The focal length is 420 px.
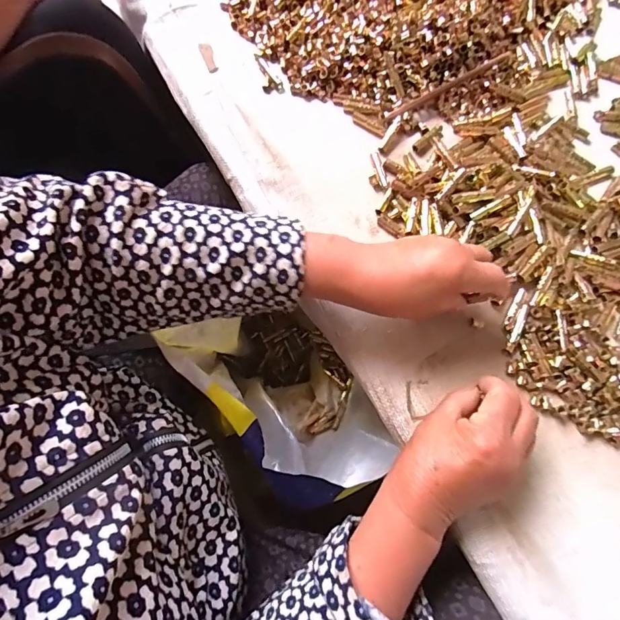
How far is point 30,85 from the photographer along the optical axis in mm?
444

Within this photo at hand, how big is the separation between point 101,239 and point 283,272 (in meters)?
0.125

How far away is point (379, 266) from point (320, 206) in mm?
129

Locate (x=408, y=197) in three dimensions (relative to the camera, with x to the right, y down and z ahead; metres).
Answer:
(0.096, -0.110, 0.413)

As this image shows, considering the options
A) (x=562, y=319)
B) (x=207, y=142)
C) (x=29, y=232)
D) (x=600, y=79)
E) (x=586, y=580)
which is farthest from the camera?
(x=600, y=79)

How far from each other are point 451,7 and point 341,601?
581mm

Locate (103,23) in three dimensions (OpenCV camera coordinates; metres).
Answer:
(-0.224, -0.310, 0.459)

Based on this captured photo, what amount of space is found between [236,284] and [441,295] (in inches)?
6.08

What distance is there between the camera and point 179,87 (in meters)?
0.461

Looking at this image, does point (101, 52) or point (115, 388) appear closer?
point (115, 388)

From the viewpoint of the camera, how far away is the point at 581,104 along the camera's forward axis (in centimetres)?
48.3

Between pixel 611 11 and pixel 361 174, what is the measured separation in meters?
0.420

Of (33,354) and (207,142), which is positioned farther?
(207,142)

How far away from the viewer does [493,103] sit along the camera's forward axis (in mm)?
471

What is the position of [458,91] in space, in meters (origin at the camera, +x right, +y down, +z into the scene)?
(0.165, -0.241, 0.467)

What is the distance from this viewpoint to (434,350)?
14.63 inches

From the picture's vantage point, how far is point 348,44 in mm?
457

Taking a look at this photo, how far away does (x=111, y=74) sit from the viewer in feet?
1.491

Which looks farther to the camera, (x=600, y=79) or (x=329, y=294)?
(x=600, y=79)

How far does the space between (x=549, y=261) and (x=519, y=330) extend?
2.89 inches

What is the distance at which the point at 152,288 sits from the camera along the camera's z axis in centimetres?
30.3

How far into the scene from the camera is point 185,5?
0.498m

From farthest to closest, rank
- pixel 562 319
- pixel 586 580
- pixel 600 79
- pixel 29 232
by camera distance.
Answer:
pixel 600 79 > pixel 562 319 > pixel 586 580 > pixel 29 232
